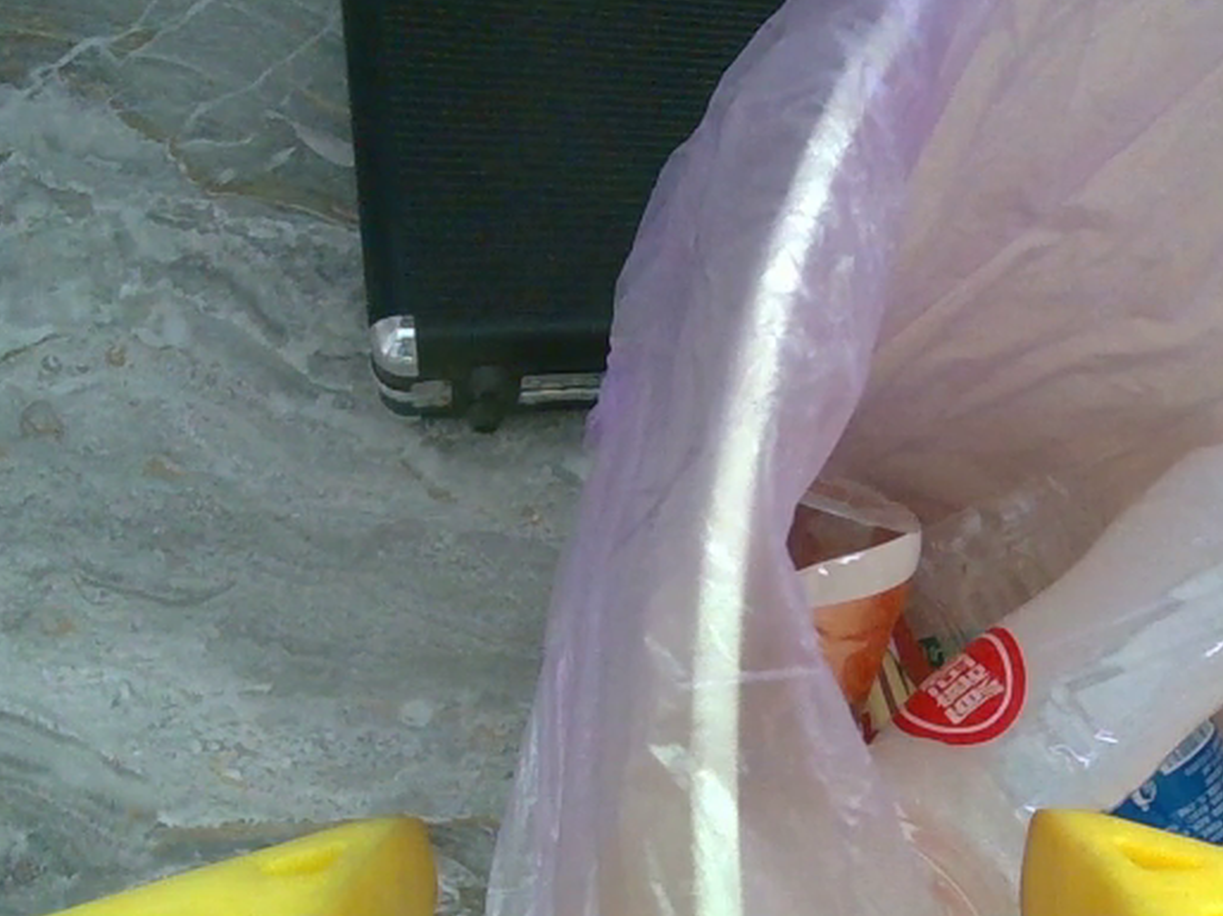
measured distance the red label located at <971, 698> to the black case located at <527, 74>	28 cm.
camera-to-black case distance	35 cm.
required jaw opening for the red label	3 cm.
